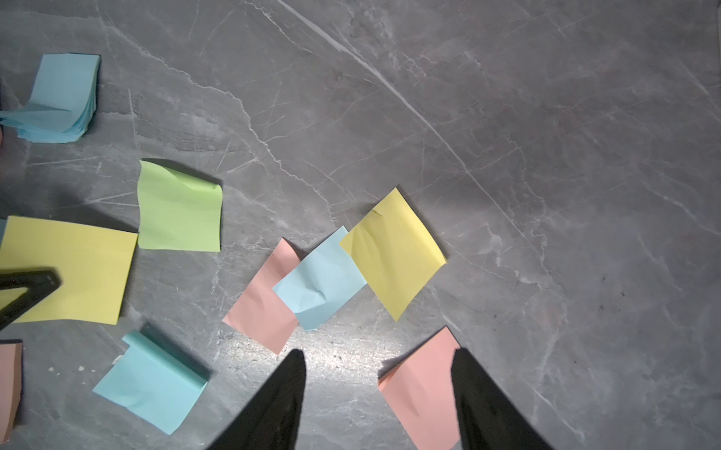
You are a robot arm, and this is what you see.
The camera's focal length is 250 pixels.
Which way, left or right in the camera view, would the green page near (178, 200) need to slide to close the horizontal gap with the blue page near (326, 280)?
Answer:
Right
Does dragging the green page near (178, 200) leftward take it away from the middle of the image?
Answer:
Yes
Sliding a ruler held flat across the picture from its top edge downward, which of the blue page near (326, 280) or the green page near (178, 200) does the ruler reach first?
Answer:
The green page
